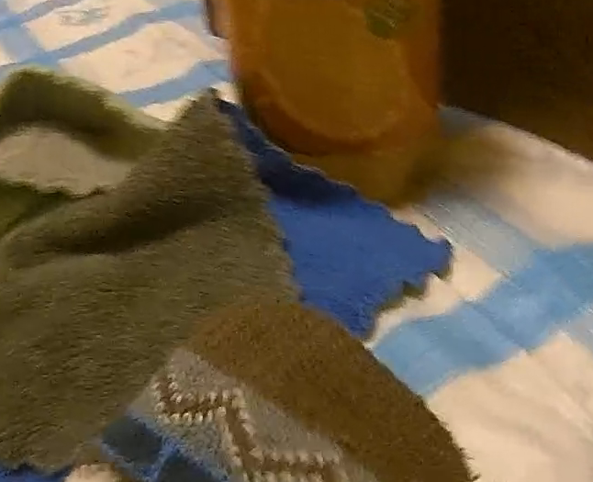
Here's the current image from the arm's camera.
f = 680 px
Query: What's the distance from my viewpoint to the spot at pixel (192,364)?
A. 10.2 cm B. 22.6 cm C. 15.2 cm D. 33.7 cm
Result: C
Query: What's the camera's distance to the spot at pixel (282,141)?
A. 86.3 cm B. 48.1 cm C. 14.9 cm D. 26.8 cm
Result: D
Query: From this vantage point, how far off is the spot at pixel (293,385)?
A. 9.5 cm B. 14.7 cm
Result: B
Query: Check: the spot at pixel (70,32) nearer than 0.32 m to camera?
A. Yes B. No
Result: B
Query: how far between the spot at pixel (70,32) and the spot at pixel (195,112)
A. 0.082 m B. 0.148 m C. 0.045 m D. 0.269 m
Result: D
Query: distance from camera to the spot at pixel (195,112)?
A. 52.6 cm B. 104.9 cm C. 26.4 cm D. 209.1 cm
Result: C
